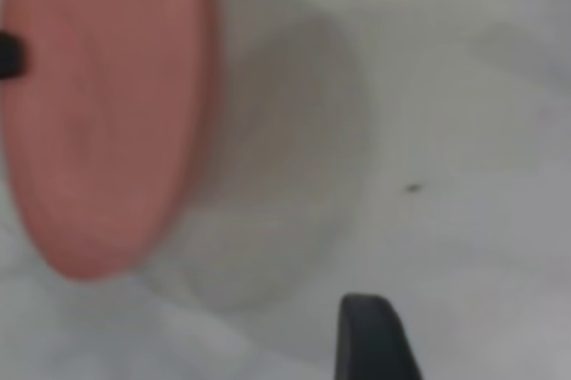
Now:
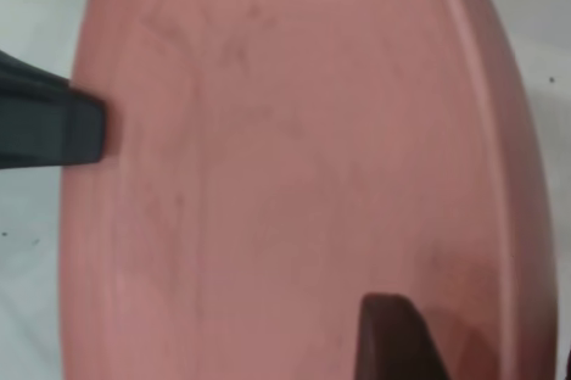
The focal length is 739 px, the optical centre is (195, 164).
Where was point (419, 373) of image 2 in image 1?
on the gripper
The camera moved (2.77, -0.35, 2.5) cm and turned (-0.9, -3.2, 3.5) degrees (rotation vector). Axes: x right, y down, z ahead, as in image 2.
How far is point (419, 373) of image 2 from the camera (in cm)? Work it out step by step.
In image 1: it moves with the camera, so can't triangulate
Depth: about 9.8 cm
